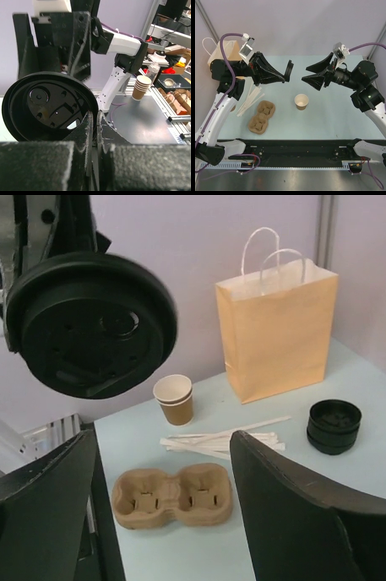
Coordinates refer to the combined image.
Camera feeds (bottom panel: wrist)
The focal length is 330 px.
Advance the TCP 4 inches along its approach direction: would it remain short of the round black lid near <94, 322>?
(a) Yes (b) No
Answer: (b)
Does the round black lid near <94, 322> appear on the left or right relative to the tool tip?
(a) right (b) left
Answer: (b)
